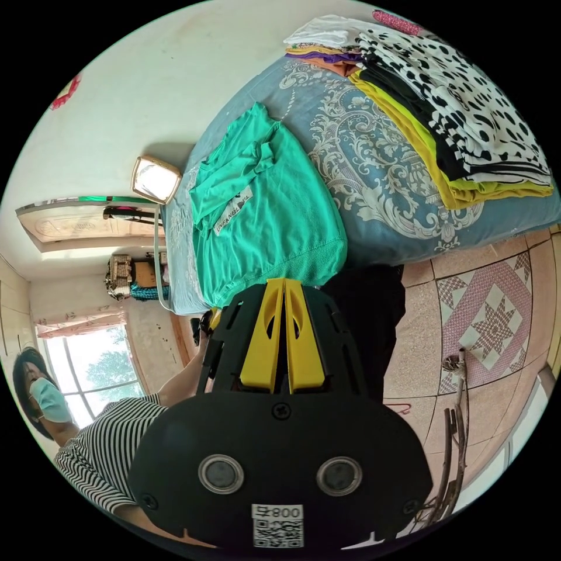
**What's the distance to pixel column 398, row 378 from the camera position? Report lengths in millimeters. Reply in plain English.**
From the viewpoint of this photo, pixel column 398, row 378 is 686 mm away.

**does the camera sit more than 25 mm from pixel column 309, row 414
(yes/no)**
yes

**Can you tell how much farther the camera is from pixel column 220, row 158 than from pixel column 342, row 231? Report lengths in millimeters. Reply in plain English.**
Pixel column 220, row 158 is more remote from the camera than pixel column 342, row 231 by 288 mm.

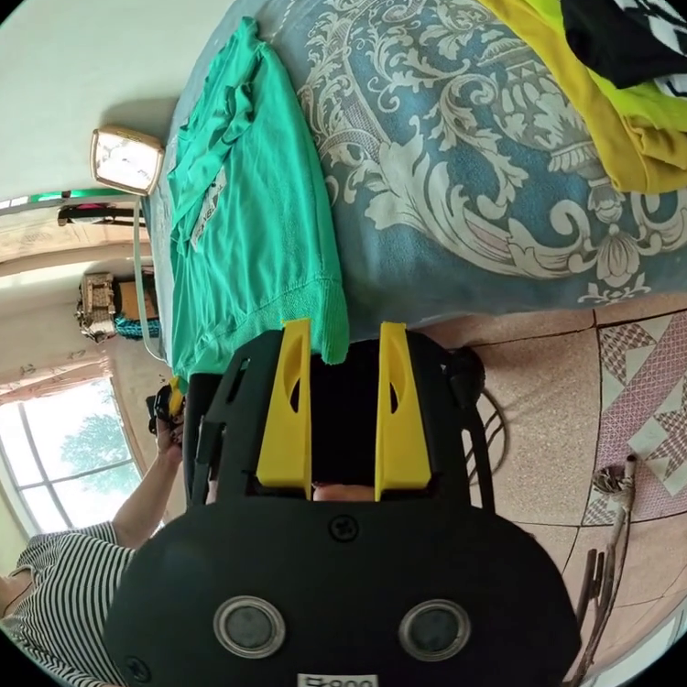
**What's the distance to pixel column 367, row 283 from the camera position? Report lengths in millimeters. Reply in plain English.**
From the viewpoint of this photo, pixel column 367, row 283 is 193 mm away.

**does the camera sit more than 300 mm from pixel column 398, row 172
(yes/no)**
no

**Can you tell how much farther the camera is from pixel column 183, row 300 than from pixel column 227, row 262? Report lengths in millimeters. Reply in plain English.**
Pixel column 183, row 300 is more remote from the camera than pixel column 227, row 262 by 255 mm.

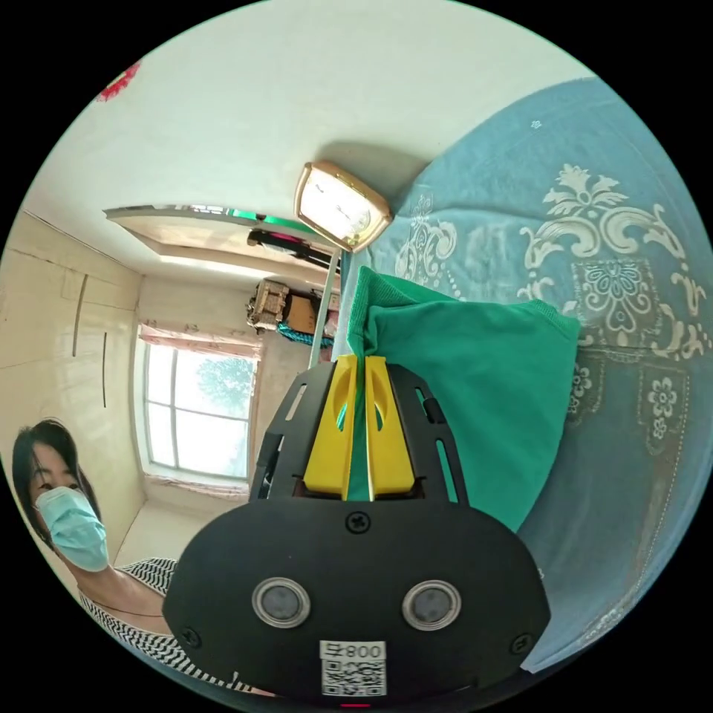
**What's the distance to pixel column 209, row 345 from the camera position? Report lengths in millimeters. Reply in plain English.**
From the viewpoint of this photo, pixel column 209, row 345 is 2683 mm away.

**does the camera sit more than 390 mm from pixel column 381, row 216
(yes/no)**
yes

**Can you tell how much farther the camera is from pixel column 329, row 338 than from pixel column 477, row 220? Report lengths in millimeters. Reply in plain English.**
Pixel column 329, row 338 is more remote from the camera than pixel column 477, row 220 by 2418 mm.

